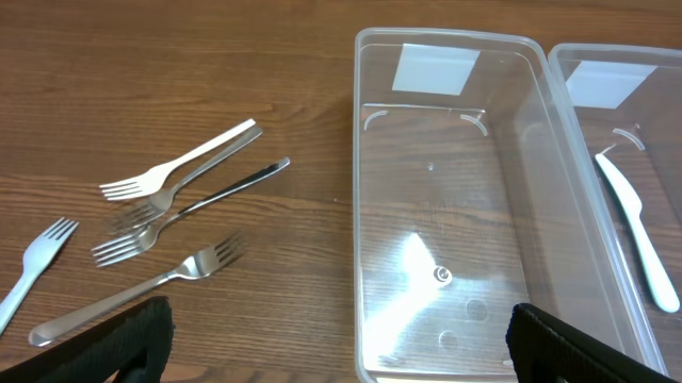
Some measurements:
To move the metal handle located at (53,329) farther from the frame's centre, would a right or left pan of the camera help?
Right.

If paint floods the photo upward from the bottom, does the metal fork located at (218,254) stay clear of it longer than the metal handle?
Yes.

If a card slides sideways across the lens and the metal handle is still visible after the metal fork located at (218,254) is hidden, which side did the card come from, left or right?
Right.

